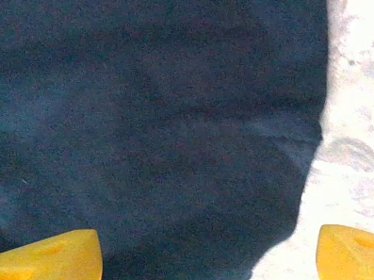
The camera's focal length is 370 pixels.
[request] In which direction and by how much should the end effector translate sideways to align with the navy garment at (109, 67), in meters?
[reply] Compared with the fingertips, the navy garment at (109, 67) sits off to the side by 0.043 m left.
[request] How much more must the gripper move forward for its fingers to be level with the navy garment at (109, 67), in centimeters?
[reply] In the pointing direction, the distance still to close between the jaws and the navy garment at (109, 67) is 8.6 cm.
